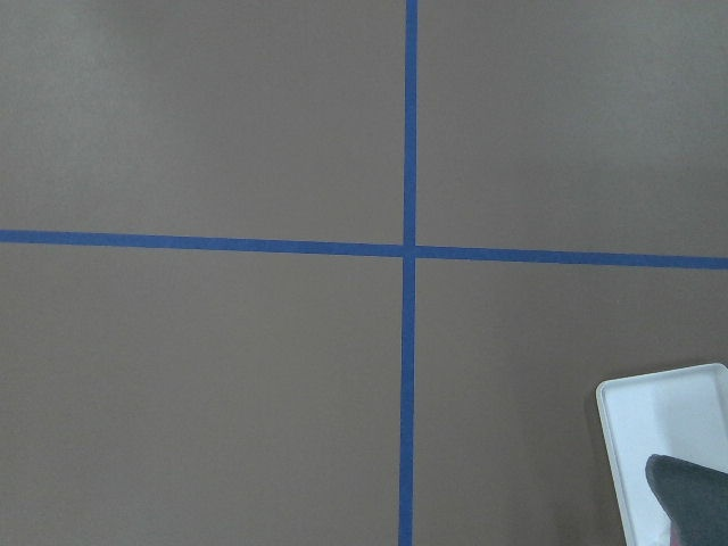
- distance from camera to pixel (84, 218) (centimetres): 40
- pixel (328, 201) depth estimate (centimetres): 42
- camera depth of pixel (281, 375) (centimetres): 39
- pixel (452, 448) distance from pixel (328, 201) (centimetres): 21
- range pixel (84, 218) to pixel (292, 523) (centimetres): 27
